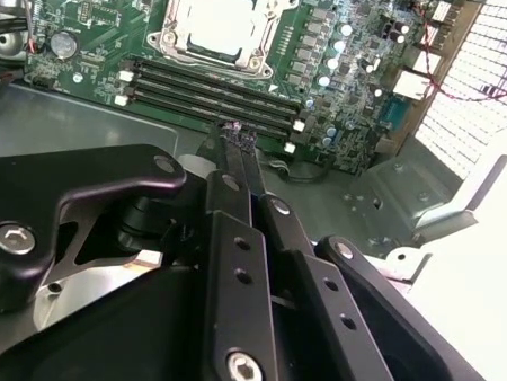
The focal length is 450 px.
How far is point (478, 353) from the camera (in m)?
0.506
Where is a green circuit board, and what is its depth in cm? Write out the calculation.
Pixel: (190, 19)
Opposite edges: (34, 3), (411, 43)
Span in pixels = √((411 − 34)² + (43 − 3)²) = 379 px
Physical span ≈ 29.1 cm
Depth = focal length × physical span ÷ span in pixels = 450 × 29.1 ÷ 379 = 34.6 cm
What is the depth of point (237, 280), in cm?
8.2
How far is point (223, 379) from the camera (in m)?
0.060
